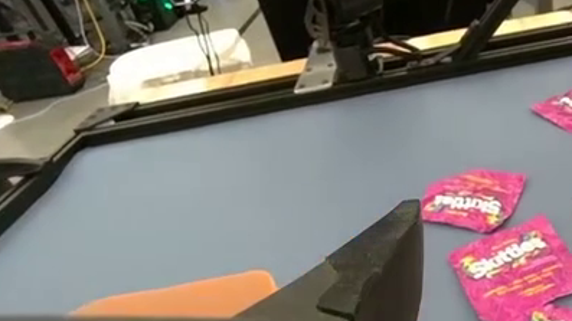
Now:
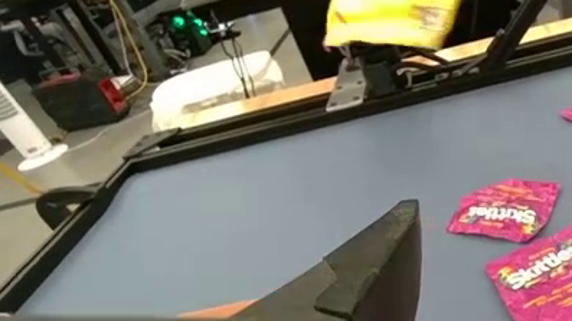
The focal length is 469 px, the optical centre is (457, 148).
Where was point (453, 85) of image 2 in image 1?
[424, 74]
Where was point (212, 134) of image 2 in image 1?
[172, 110]
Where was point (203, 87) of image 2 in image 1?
[166, 61]
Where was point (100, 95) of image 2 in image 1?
[51, 65]
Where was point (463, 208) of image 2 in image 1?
[429, 196]
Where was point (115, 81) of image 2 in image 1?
[70, 51]
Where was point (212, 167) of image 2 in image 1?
[171, 145]
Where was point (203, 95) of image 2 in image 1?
[165, 71]
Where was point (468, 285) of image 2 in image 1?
[430, 273]
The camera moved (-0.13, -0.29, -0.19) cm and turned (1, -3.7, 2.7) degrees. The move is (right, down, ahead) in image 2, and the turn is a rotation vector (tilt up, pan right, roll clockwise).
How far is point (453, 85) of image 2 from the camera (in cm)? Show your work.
In image 1: (424, 74)
Lens distortion: small
Corrected for the turn = (424, 74) rotated by (-1, 3.7, -2.7) degrees = (451, 83)
Parallax in x = 451 − 453 = -2 px, too small to triangulate
Depth by eye ≈ 60.7 cm
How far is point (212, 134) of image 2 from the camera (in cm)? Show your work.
In image 1: (172, 110)
Lens distortion: small
Corrected for the turn = (172, 110) rotated by (-1, 3.7, -2.7) degrees = (211, 132)
Parallax in y = 132 − 134 = -2 px, too small to triangulate
Depth by eye ≈ 66.0 cm
